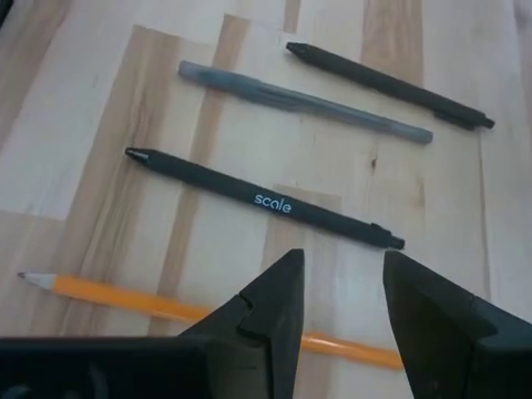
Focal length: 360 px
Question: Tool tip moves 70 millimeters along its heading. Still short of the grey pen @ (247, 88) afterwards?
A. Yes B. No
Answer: A

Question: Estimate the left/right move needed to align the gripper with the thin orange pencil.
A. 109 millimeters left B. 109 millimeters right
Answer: A

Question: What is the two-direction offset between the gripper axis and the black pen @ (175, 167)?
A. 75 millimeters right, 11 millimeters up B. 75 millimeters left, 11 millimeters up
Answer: B

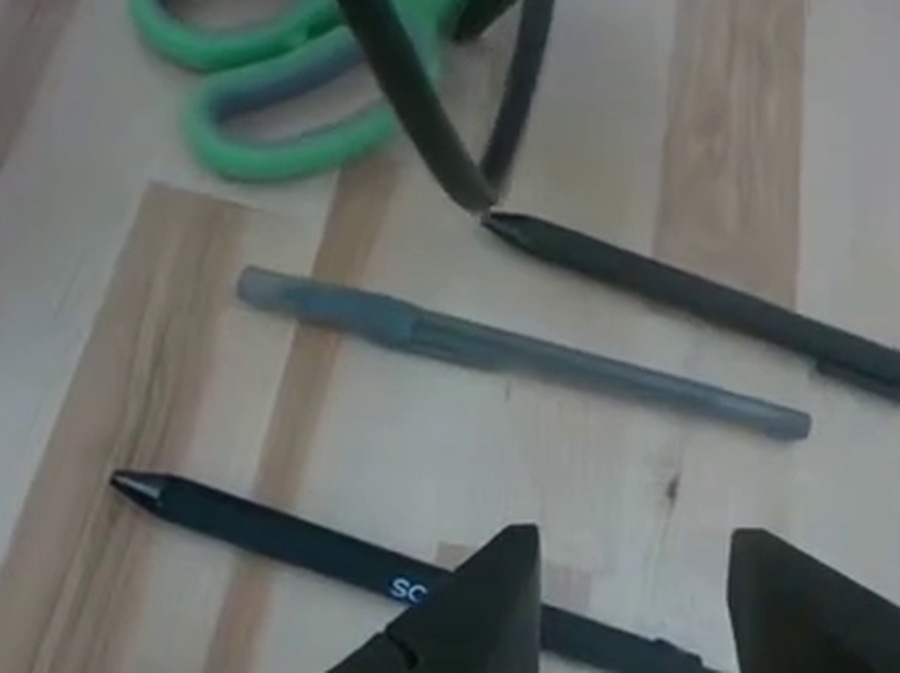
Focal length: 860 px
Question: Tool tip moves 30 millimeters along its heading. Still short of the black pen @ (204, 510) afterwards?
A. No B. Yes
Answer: B

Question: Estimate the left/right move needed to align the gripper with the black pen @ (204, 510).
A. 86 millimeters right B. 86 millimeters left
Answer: B

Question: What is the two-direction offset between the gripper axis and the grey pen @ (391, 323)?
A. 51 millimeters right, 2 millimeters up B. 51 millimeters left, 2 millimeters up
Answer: B

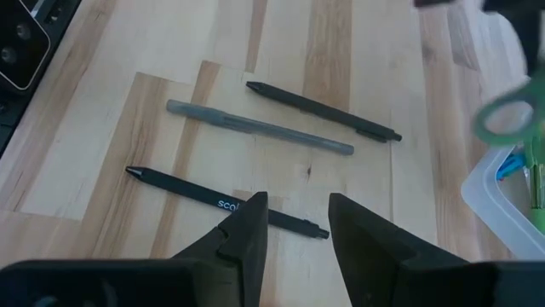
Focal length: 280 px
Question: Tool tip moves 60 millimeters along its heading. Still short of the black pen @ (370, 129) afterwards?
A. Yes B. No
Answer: A

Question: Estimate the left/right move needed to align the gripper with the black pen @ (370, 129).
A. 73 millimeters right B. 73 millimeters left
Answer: A

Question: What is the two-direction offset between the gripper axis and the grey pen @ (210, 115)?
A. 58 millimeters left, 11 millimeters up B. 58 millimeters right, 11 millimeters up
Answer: A

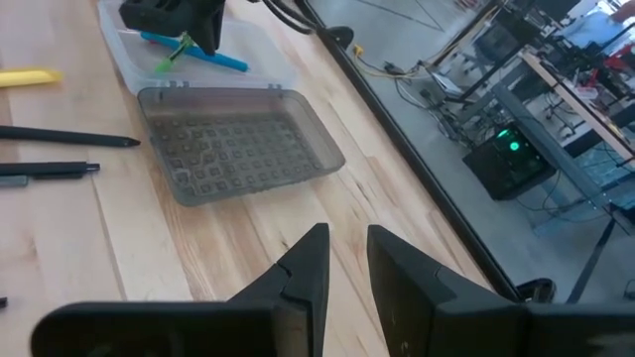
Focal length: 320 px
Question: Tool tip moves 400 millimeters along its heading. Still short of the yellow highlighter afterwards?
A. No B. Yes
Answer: A

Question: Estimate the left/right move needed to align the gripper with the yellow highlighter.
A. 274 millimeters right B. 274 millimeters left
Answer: B

